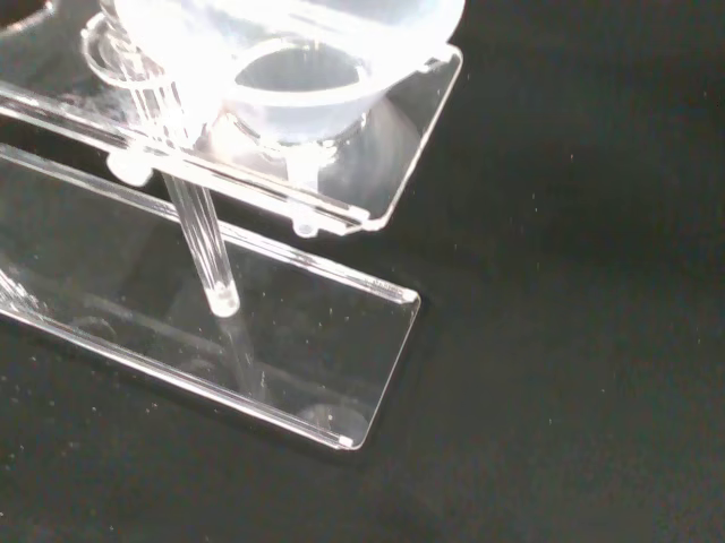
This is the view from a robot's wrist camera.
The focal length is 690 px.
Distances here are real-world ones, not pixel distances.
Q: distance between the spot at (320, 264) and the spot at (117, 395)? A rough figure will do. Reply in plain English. I'd say 5 inches.
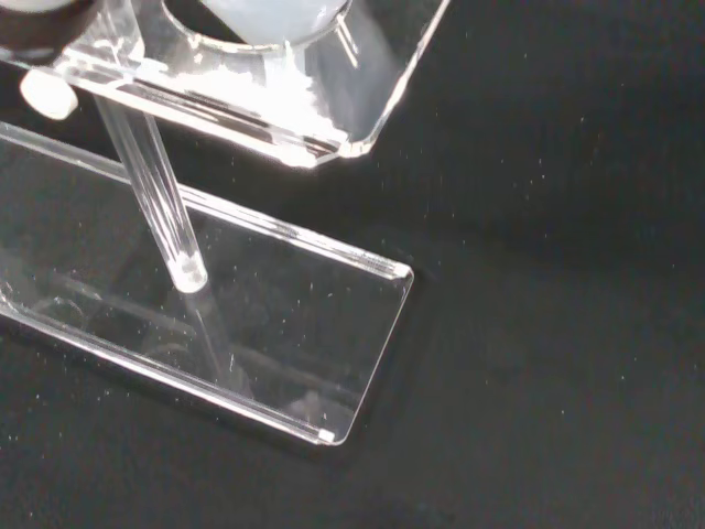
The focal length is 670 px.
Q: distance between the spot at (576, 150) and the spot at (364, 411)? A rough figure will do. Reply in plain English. I'd say 8 inches.
